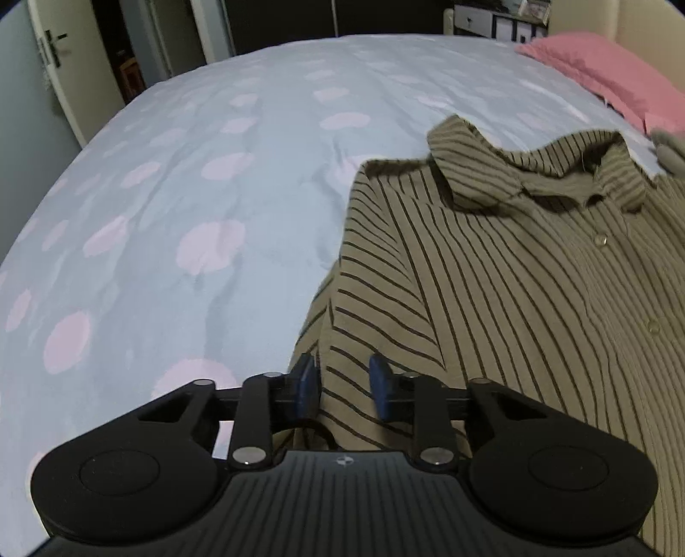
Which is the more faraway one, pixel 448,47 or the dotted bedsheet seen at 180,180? Pixel 448,47
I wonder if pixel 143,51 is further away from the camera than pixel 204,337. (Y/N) Y
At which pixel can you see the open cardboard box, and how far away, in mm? No open cardboard box in this image
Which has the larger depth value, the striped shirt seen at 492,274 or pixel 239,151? Pixel 239,151
